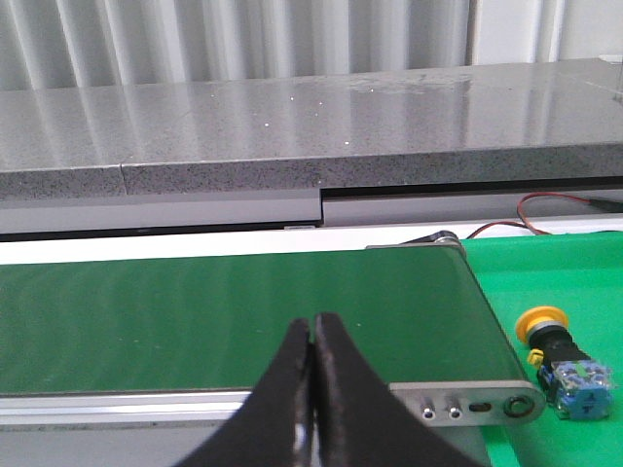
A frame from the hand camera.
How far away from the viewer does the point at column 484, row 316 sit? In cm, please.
31 cm
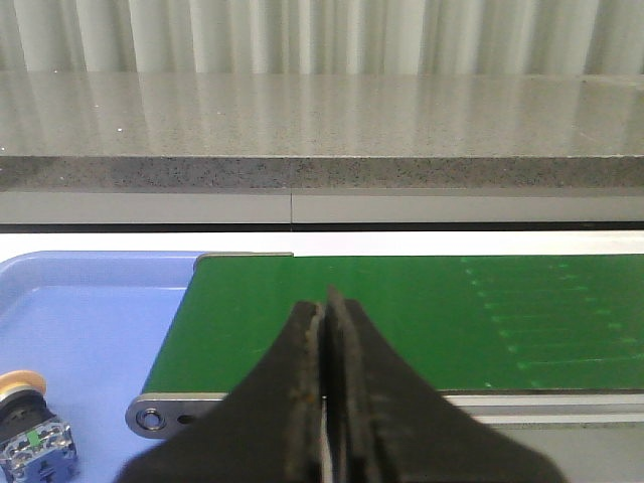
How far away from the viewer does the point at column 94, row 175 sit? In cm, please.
57 cm
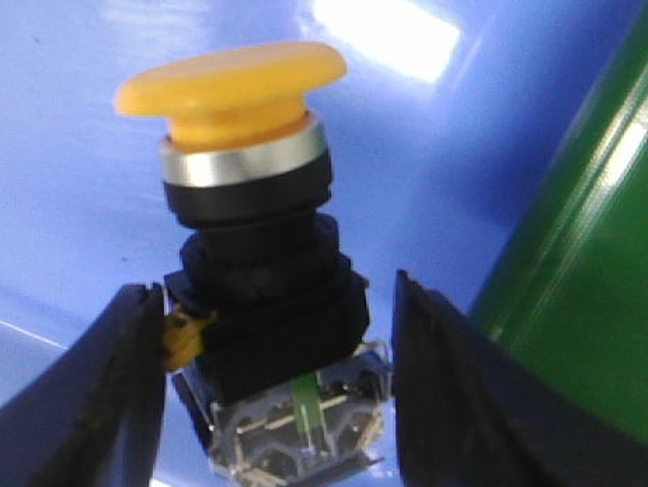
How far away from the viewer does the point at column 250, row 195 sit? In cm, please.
11 cm
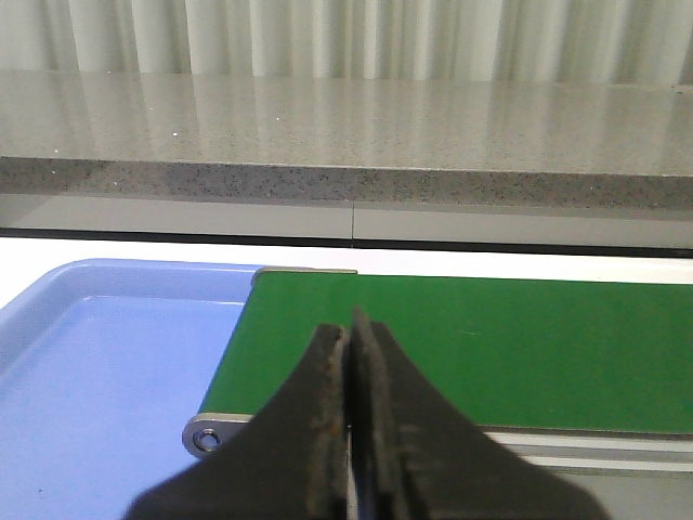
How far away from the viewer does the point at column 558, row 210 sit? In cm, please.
57 cm
